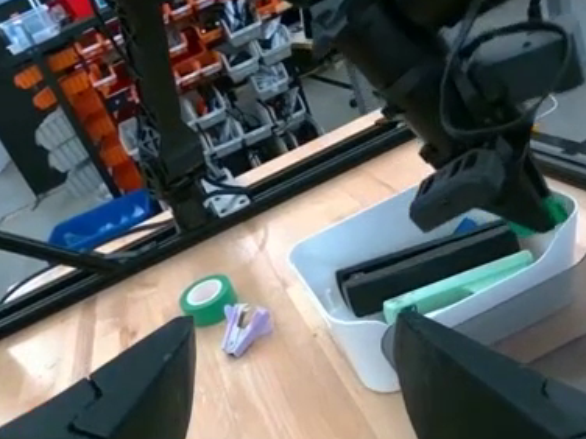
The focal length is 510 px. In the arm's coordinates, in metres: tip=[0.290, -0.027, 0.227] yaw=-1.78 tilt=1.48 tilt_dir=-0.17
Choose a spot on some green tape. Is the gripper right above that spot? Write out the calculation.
Green tape: at (209, 293)
Going straight down, the gripper lands: below the image
Error right in the image: about -0.136 m
Error up in the image: about 0.384 m
Image right, in the arm's axes = (cos(yaw), sin(yaw)) = (cos(-1.78), sin(-1.78)) = (-0.208, -0.978)
Image up, in the arm's axes = (-sin(yaw), cos(yaw)) = (0.978, -0.208)
Move = error right * image right + error up * image up = -0.136 * (-0.208, -0.978) + 0.384 * (0.978, -0.208) = (0.404, 0.053) m
New position = tip + move = (0.290, -0.027) + (0.404, 0.053) = (0.694, 0.026) m
Distance to move = sqrt(0.404^2 + 0.053^2) = 0.407 m
Lined up (within 0.02 m)? 0.407 >= 0.02, so no
